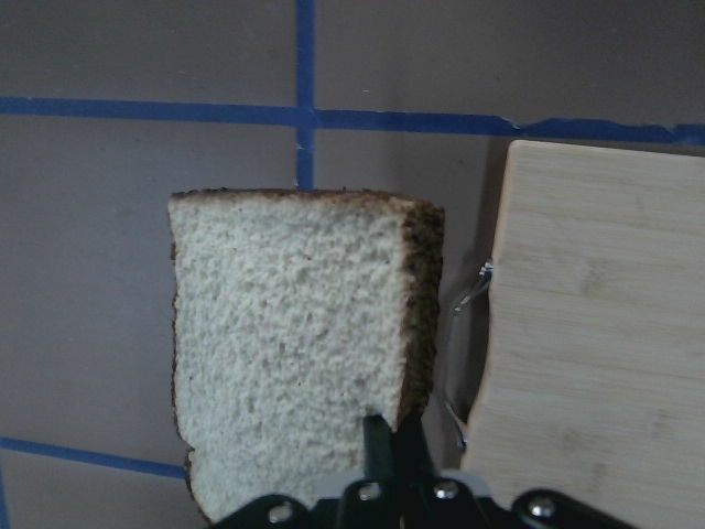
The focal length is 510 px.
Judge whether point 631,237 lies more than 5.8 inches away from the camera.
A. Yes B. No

A

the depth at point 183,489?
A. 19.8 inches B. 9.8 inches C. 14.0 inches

C

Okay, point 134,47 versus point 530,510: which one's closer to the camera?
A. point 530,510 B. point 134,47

A

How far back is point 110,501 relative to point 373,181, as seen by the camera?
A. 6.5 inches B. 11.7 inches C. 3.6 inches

C

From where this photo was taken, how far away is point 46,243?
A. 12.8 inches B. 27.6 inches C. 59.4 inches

A

